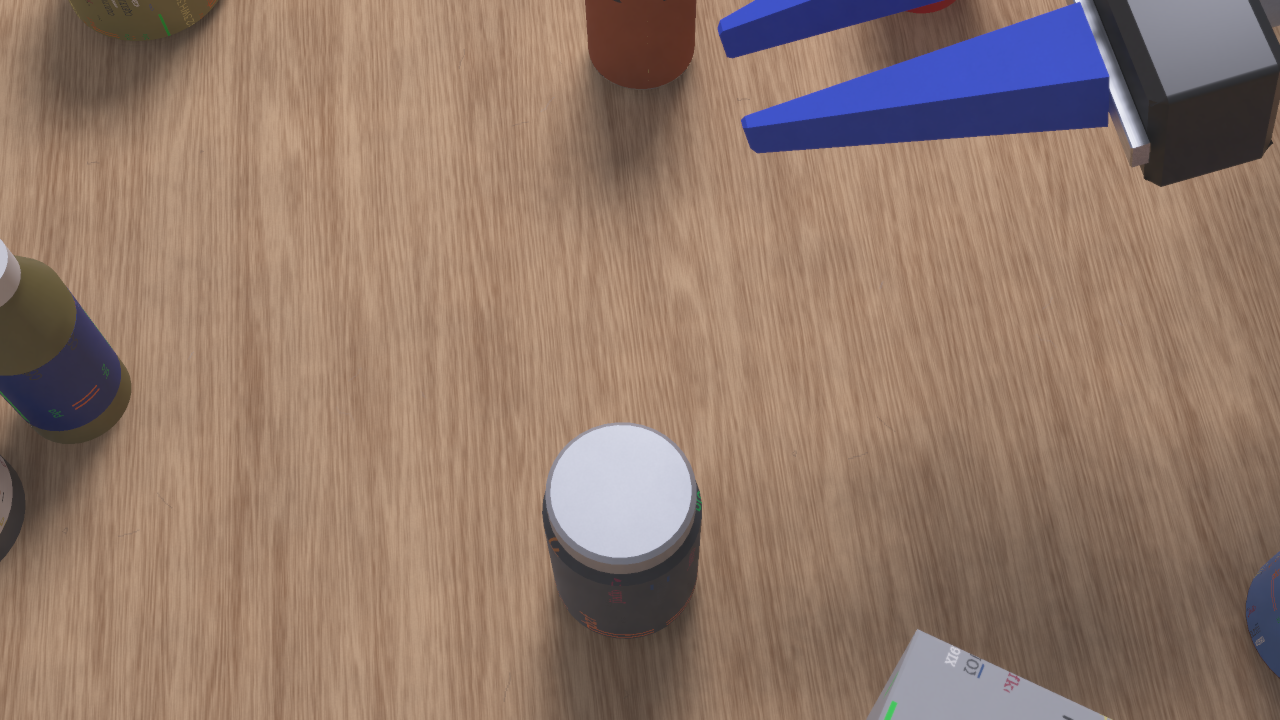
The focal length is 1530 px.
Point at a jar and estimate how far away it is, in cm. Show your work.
Location: (623, 529)
Endpoints: (545, 530), (700, 530)
Size in pixels = 700 - 545 = 155 px
Real size: about 5.8 cm
Depth = focal length * real size / size in pixels = 1530 * 5.8 / 155 = 57.3 cm
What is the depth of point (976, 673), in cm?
33.9
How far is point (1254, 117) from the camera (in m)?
0.449
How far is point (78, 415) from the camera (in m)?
0.655
